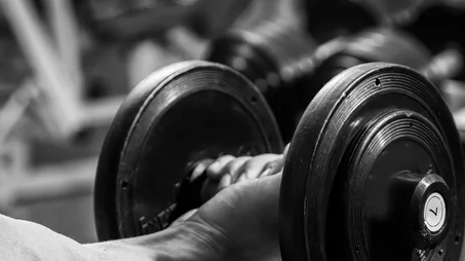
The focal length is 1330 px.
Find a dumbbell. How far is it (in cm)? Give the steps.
Position in the image: (325, 194)
Opposite edges: (110, 129), (461, 237)
Span in pixels = √((461 − 110)² + (237 − 129)²) = 367 px
Real span ≈ 26.9 cm
Depth = focal length × real span ÷ span in pixels = 1330 × 26.9 ÷ 367 = 97.5 cm
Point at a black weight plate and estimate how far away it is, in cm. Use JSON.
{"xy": [355, 200], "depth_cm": 93.9}
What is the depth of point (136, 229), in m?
1.081
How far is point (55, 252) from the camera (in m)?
0.887
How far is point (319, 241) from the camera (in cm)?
92.4
